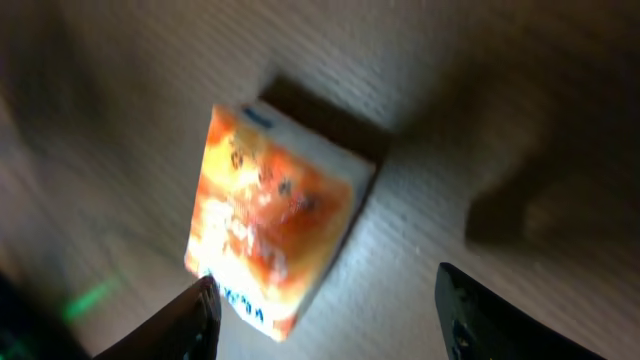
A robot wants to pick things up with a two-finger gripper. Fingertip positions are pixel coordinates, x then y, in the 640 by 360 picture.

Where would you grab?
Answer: [[192, 161], [384, 281]]

